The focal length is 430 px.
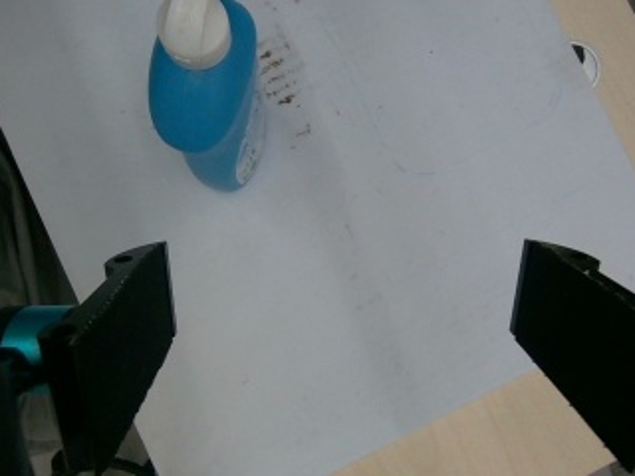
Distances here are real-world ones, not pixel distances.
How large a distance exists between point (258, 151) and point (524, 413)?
32.5 cm

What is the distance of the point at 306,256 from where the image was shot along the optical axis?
38.0 centimetres

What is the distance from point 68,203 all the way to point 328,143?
0.235 m

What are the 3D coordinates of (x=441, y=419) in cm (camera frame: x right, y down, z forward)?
(10.8, 15.9, 38.1)

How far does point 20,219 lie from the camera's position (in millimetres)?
382

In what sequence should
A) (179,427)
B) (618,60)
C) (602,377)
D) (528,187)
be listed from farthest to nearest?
(618,60)
(528,187)
(179,427)
(602,377)

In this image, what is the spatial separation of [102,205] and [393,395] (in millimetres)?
305

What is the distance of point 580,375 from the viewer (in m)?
0.084

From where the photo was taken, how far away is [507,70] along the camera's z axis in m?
0.406

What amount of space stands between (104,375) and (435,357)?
13.91 inches

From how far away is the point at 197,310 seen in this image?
0.370m

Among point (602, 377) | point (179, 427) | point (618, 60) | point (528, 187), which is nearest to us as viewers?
point (602, 377)

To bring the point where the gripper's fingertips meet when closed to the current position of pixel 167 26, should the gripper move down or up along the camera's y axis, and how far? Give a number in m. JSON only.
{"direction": "up", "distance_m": 0.101}

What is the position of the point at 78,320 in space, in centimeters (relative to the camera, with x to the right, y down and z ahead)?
(-3.8, 1.3, 6.6)

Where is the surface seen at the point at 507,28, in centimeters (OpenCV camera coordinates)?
(17.7, -19.6, 40.9)

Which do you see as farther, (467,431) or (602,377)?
(467,431)

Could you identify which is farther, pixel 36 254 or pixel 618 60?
pixel 618 60

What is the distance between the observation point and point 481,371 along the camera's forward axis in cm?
38.6

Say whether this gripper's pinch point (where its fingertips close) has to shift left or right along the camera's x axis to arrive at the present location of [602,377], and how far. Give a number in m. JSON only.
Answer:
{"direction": "right", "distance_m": 0.047}

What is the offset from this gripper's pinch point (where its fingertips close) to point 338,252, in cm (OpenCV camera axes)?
(1.4, 0.7, 27.0)

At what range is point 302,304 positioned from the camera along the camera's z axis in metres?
0.377

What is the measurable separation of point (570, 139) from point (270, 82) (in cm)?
28.1

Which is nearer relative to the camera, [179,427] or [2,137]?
[179,427]

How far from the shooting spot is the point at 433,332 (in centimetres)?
38.5

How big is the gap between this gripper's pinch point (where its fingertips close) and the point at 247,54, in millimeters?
154

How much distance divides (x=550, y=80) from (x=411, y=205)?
0.178m

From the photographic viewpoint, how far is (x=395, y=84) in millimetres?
397
